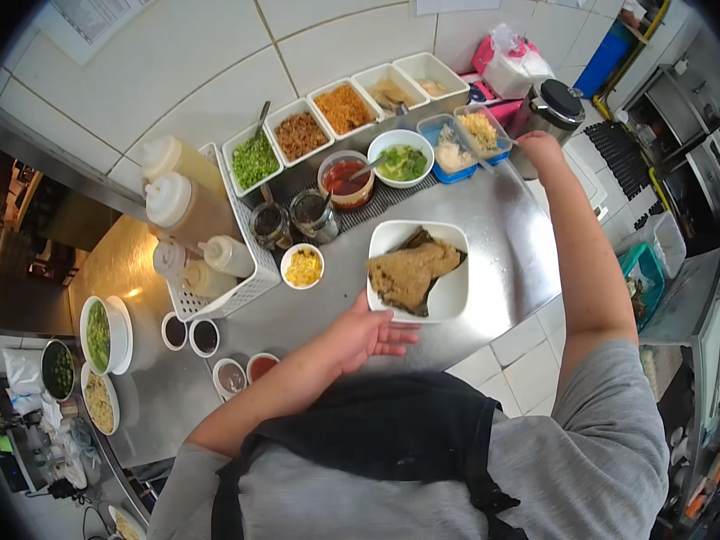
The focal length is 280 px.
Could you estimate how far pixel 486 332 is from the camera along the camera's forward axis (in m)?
0.411

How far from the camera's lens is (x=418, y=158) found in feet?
1.478

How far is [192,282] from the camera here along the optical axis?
0.322m

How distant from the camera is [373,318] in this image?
35.2 centimetres

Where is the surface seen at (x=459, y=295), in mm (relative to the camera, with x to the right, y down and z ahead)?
(145, 36, 385)

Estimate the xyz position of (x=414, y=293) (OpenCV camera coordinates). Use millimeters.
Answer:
(76, 32, 382)

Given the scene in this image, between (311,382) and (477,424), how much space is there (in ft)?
0.653

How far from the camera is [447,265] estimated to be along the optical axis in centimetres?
37.6

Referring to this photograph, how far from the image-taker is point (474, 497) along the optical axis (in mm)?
134

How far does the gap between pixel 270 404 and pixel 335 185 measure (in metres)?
0.349

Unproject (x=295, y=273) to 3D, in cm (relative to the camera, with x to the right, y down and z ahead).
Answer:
(-10.3, 0.6, 43.9)

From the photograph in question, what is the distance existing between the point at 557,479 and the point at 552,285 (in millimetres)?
366

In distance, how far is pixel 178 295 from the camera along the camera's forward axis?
364 millimetres

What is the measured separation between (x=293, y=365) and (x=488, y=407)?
229mm

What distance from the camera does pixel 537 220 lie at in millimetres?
418

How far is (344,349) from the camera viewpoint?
0.327 m
